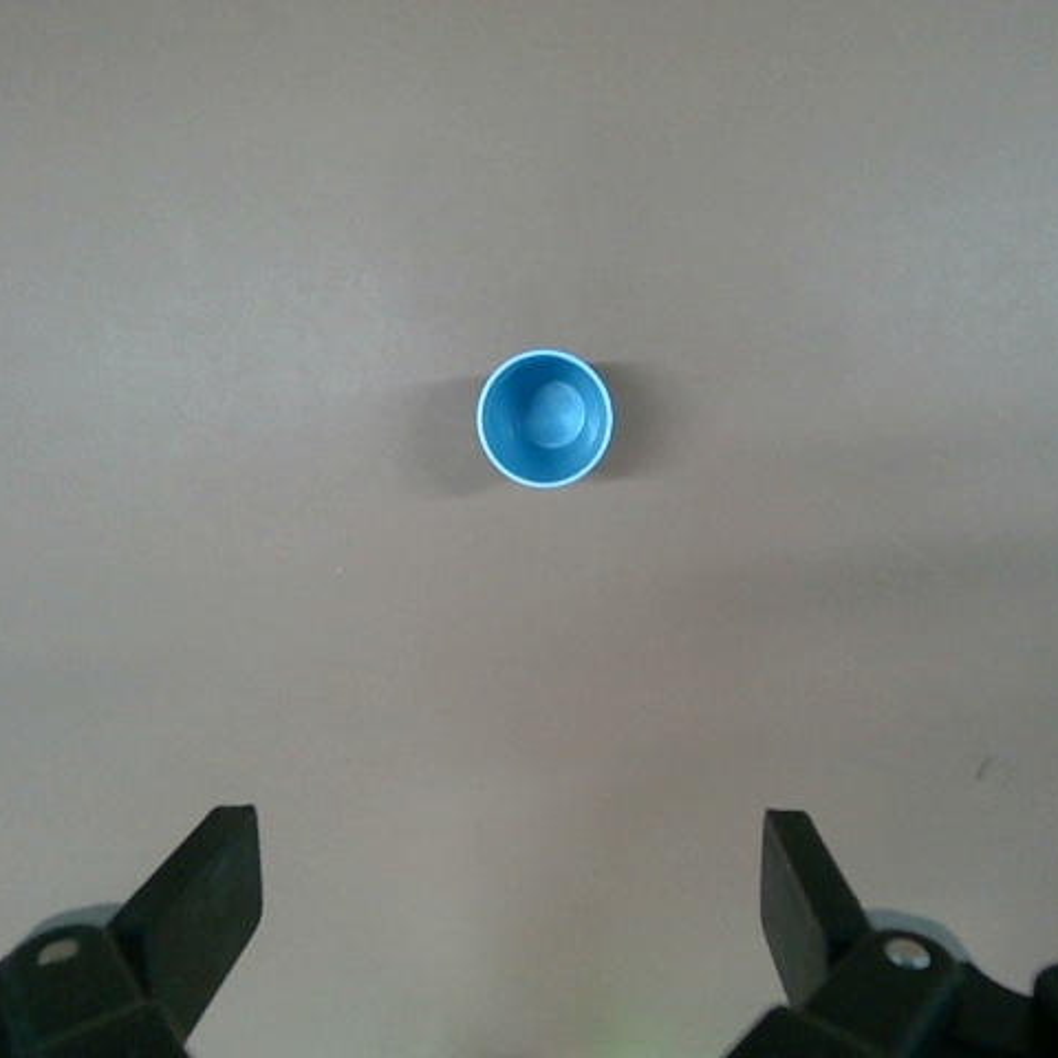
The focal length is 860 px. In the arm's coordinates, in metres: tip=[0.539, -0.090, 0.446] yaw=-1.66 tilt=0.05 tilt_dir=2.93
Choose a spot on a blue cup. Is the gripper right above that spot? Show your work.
Blue cup: pixel (545, 417)
Where the gripper would land: (554, 542)
Offset right in the image ≈ -0.004 m
Offset up in the image ≈ 0.087 m
Image right, in the arm's axes = (cos(yaw), sin(yaw)) = (cos(-1.66), sin(-1.66)) = (-0.089, -0.996)
Image up, in the arm's axes = (-sin(yaw), cos(yaw)) = (0.996, -0.089)
Move = offset right * image right + offset up * image up = -0.004 * (-0.089, -0.996) + 0.087 * (0.996, -0.089) = (0.087, -0.004) m
Goal = tip + move = (0.539, -0.090) + (0.087, -0.004) = (0.626, -0.094) m
Distance to move = sqrt(0.087^2 + (-0.004)^2) = 0.087 m
Lined up (within 0.02 m)? 0.087 >= 0.02, so no
